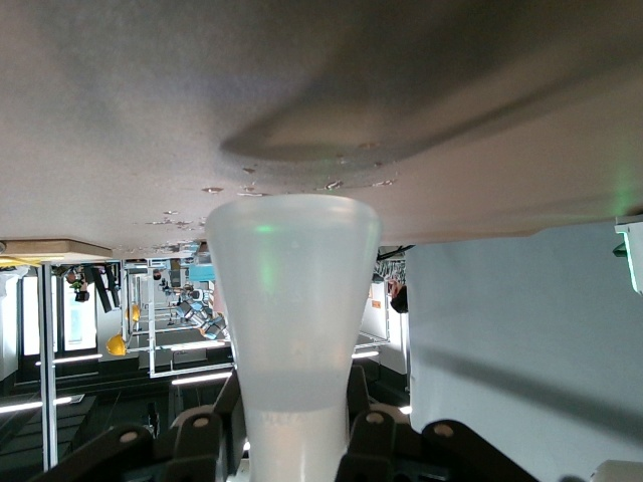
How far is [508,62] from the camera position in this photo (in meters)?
0.08

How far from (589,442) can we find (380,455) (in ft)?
5.37

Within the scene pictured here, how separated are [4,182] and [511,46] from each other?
19.5 centimetres

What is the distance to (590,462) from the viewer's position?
1.31 metres

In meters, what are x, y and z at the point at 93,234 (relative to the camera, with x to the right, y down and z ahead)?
(-0.251, -0.009, 0.421)

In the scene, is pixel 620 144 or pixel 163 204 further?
pixel 163 204

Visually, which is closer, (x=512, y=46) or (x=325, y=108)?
(x=512, y=46)

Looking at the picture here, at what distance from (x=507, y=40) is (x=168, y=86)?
0.07 m

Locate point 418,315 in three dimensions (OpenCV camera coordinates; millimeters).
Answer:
(544, 421, 2232)

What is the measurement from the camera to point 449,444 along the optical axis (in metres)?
0.10

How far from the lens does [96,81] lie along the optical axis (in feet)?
0.26

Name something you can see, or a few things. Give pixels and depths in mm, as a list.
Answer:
- bottle [293,291]: 121 mm

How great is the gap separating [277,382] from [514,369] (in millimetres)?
1749

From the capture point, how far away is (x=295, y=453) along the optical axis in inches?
4.95

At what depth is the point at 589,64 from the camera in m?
0.08

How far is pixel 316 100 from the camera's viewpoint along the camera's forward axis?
3.80 inches

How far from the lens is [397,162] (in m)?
0.16

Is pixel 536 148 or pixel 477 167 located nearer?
pixel 536 148
